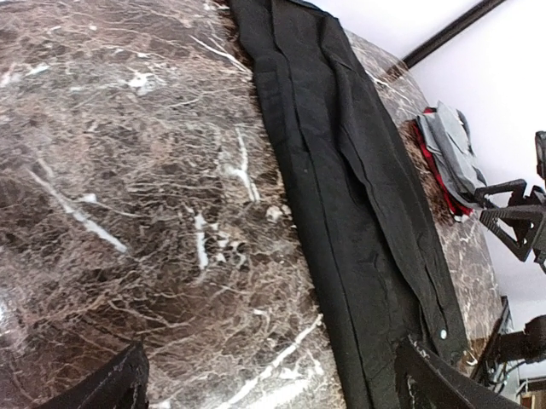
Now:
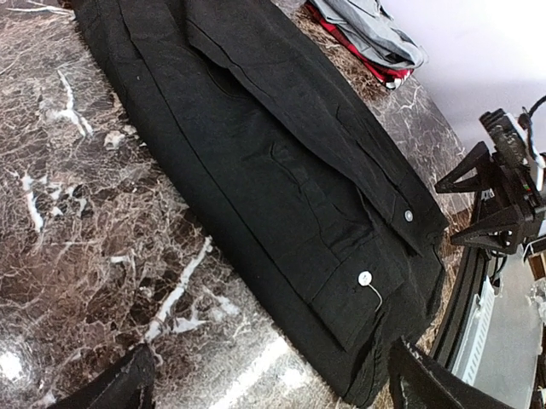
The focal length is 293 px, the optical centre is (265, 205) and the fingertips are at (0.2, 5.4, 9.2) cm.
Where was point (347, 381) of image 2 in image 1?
out of view
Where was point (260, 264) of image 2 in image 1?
[349, 344]
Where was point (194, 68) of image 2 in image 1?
[341, 175]
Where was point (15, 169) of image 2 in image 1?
[191, 206]
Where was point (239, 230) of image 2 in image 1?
[344, 315]
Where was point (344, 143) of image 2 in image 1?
[418, 266]
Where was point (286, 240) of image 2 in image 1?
[368, 331]
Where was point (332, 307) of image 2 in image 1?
[380, 387]
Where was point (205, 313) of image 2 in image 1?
[303, 369]
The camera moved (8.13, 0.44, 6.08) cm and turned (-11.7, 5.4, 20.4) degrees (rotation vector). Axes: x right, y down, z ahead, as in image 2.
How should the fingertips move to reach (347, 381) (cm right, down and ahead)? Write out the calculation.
In image 1: out of view, so can't triangulate
Estimated depth ≈ 18.5 cm
Right of the camera ≈ 6.1 cm
Down from the camera ≈ 13.1 cm
From the fingertips = (right, down, depth) - fingertips = (6.1, 13.1, 18.5) - (0.2, 5.4, 9.2) = (5.9, 7.7, 9.3) cm
Between the fingers? no
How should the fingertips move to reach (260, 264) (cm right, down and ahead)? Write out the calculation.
In image 1: (349, 344)
Lens distortion: too large to triangulate
Estimated depth ≈ 18.8 cm
Right of the camera = (x - centre x) × depth / focal length = (260 - 265) × 18.8 / 293 = -0.3 cm
Down from the camera = (y - centre y) × depth / focal length = (264 - 205) × 18.8 / 293 = 3.8 cm
From the fingertips = (right, down, depth) - fingertips = (-0.3, 3.8, 18.8) - (0.2, 5.4, 9.2) = (-0.5, -1.6, 9.6) cm
Between the fingers? no
